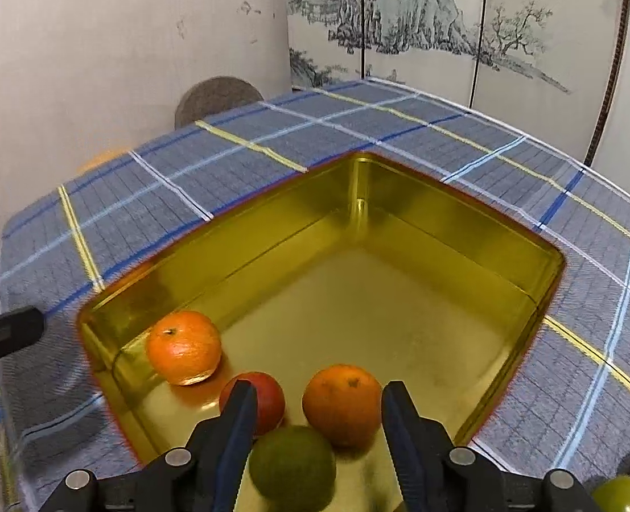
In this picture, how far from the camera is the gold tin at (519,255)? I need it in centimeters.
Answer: 20.6
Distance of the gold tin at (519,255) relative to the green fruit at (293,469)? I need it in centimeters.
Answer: 19.1
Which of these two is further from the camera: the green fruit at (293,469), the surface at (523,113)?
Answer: surface at (523,113)
